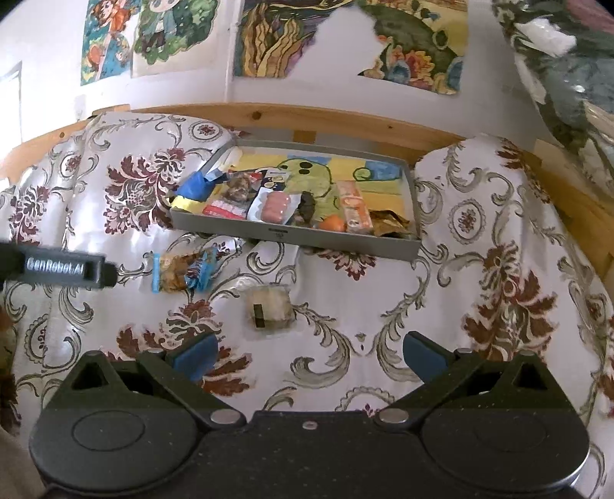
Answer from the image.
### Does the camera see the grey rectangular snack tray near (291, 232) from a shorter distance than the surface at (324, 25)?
yes

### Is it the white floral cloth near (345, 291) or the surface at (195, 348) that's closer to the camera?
the surface at (195, 348)

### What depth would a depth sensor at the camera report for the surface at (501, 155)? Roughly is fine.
385 mm

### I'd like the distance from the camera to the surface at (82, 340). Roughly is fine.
230 mm

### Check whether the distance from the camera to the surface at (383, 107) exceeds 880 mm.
no

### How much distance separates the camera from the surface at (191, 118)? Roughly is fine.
498 mm

